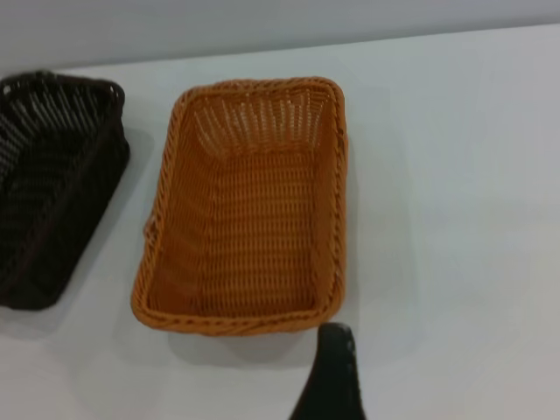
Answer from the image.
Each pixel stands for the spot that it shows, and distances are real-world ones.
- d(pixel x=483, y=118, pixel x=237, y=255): 0.337 m.
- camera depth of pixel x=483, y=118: 0.644 m.
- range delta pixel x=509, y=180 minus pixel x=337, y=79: -0.136 m.
